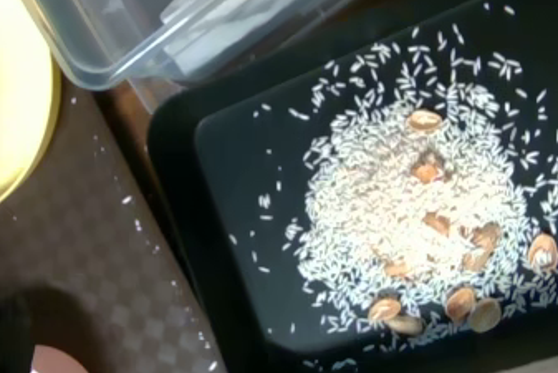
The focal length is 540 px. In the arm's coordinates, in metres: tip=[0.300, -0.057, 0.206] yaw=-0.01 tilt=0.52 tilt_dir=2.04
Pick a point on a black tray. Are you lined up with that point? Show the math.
Black tray: at (207, 131)
Where the gripper would land: (389, 219)
Offset right in the picture ≈ -0.109 m
Offset up in the picture ≈ 0.049 m
Picture right, in the arm's axes = (cos(yaw), sin(yaw)) = (cos(-0.01), sin(-0.01)) = (1.000, -0.010)
Picture up, in the arm's axes = (-sin(yaw), cos(yaw)) = (0.010, 1.000)
Move = offset right × picture right + offset up × picture up = -0.109 × (1.000, -0.010) + 0.049 × (0.010, 1.000) = (-0.109, 0.050) m
Target = tip + move = (0.300, -0.057) + (-0.109, 0.050) = (0.191, -0.007) m
Length of the move = √((-0.109)² + 0.050²) = 0.120 m
Lined up (within 0.02 m)? 0.120 ≥ 0.02, so no
